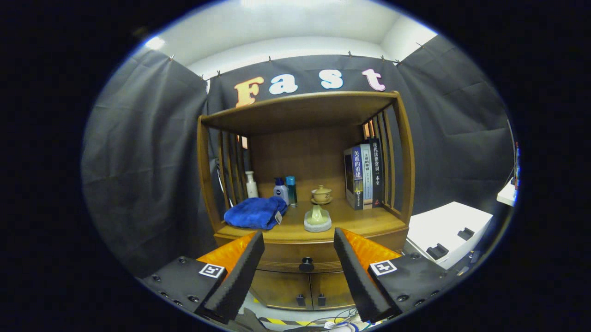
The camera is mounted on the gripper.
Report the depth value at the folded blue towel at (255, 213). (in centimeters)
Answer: 42.3 cm.
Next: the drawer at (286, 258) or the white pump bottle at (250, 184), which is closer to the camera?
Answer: I'd say the drawer.
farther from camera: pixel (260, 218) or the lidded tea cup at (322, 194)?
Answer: the lidded tea cup at (322, 194)
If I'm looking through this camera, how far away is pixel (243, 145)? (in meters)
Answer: It's 0.669 m away.
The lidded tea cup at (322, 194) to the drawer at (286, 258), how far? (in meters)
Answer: It comes to 0.338 m.
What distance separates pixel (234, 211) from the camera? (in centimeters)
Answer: 44.4 cm from the camera.
